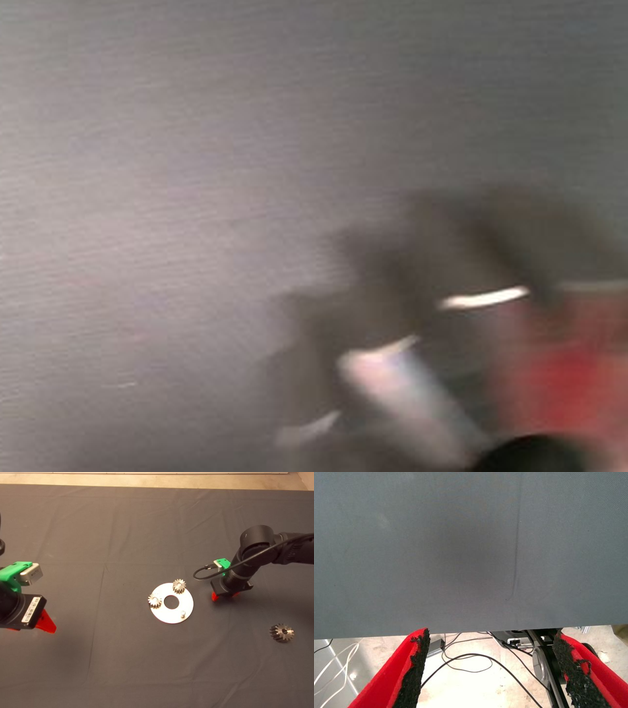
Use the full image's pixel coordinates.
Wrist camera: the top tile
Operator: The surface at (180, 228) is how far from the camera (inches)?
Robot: That's 3.2 in.
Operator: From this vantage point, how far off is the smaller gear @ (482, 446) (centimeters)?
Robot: I'd estimate 7.4 cm.
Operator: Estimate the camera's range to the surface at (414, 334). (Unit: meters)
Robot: The surface at (414, 334) sits about 0.072 m away.
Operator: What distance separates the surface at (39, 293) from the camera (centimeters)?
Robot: Around 8.1 cm.
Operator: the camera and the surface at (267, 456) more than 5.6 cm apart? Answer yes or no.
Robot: Yes.
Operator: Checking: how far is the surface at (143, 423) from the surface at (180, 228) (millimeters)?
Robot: 24 mm or so.
